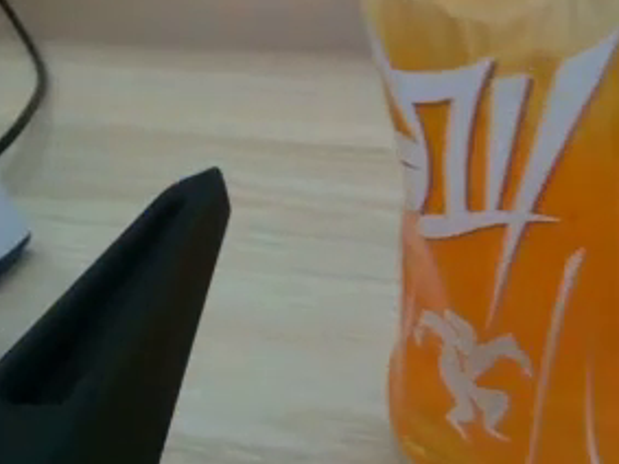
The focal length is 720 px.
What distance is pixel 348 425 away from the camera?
0.653 ft

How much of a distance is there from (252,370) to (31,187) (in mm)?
153

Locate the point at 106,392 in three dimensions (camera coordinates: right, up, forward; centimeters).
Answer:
(-2.1, -1.7, 8.3)

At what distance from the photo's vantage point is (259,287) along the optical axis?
0.246 m

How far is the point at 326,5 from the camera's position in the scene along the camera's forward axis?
0.408m

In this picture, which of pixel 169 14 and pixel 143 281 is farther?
pixel 169 14

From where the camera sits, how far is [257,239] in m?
0.264

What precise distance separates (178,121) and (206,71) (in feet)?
0.146

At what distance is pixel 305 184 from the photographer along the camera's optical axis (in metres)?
0.284

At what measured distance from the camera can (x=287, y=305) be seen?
0.237 m

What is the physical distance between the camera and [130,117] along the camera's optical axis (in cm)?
35.0

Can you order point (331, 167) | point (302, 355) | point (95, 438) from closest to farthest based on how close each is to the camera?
point (95, 438)
point (302, 355)
point (331, 167)

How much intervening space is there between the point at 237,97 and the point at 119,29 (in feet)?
0.397

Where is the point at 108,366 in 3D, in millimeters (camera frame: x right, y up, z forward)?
(-22, -15, 86)

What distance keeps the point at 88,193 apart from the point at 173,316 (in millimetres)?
222

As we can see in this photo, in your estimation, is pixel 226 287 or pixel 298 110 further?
pixel 298 110

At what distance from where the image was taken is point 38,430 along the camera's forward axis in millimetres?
77

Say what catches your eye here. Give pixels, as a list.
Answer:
- orange drink bottle (523, 200)
